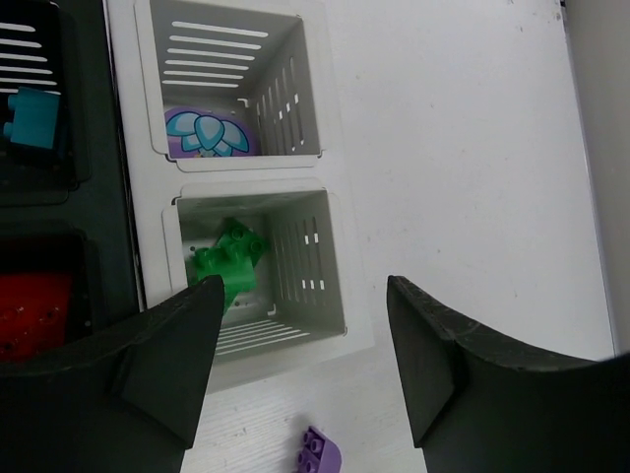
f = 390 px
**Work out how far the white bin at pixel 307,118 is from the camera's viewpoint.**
20.6 centimeters

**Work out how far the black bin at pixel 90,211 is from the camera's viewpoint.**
15.2 centimeters

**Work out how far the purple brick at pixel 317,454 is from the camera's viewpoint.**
29.8 centimeters

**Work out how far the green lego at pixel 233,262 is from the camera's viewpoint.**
25.3 centimeters

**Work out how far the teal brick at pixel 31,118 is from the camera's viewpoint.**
20.6 centimeters

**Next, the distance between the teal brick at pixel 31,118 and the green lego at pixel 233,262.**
13.6 centimeters

